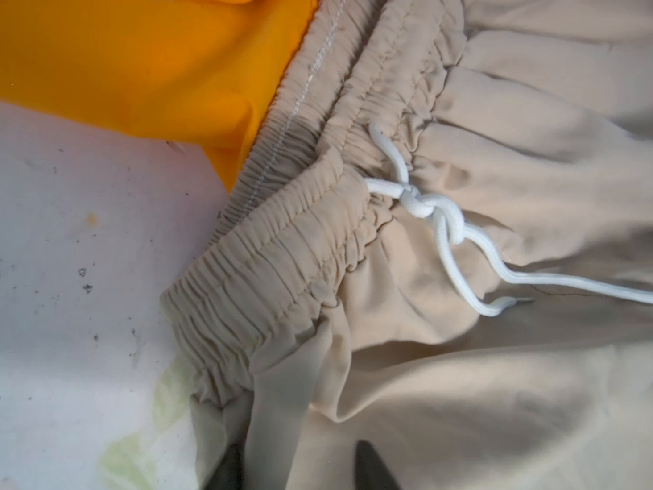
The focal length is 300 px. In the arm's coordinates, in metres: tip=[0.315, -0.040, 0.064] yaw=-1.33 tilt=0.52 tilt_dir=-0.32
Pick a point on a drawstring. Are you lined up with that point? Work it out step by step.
Drawstring: pixel (450, 230)
Where the gripper would land: (295, 452)
Offset right in the image ≈ 0.079 m
Offset up in the image ≈ 0.068 m
Image right, in the arm's axes = (cos(yaw), sin(yaw)) = (cos(-1.33), sin(-1.33)) = (0.238, -0.971)
Image up, in the arm's axes = (-sin(yaw), cos(yaw)) = (0.971, 0.238)
Move = offset right * image right + offset up * image up = 0.079 * (0.238, -0.971) + 0.068 * (0.971, 0.238) = (0.085, -0.061) m
Target = tip + move = (0.315, -0.040) + (0.085, -0.061) = (0.400, -0.101) m
Length of the move = sqrt(0.085^2 + (-0.061)^2) = 0.105 m
Lined up (within 0.02 m)? 0.105 >= 0.02, so no
